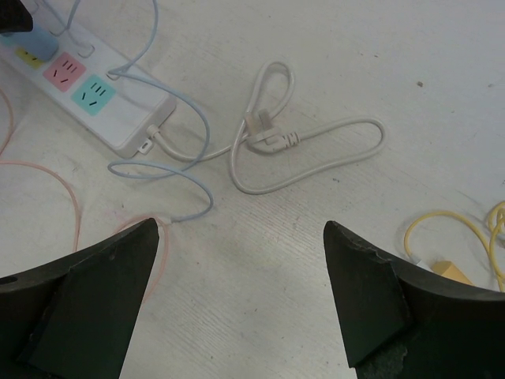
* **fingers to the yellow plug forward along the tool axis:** 38 millimetres
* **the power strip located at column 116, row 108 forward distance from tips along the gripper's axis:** 173 millimetres
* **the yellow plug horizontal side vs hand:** Right
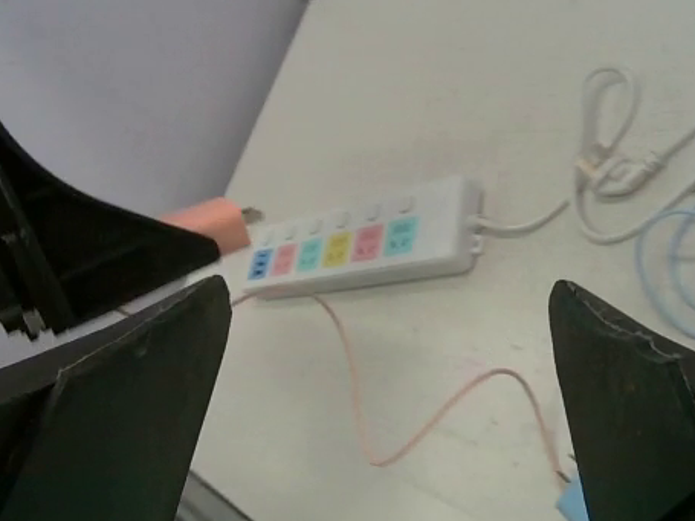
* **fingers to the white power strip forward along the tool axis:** 238 millimetres
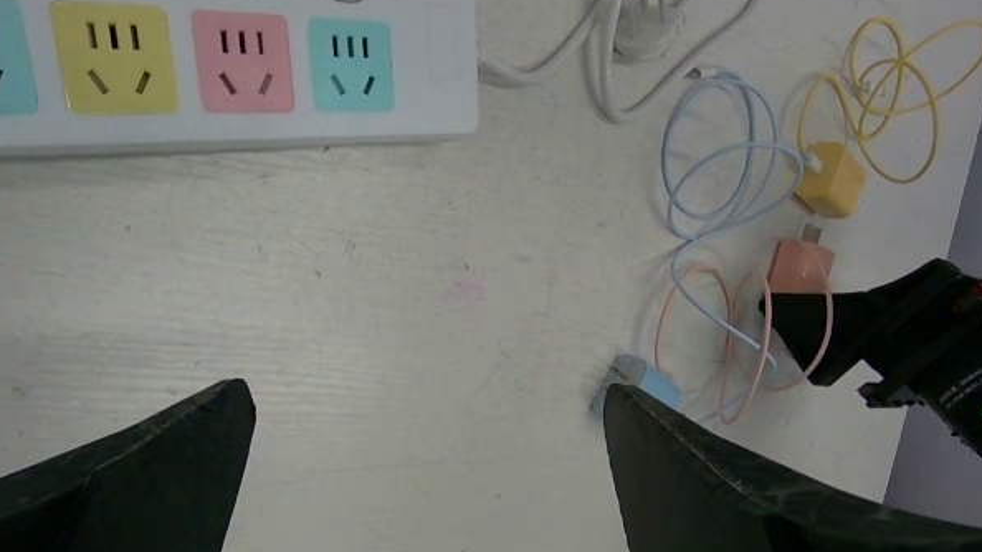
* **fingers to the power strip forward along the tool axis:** 123 millimetres
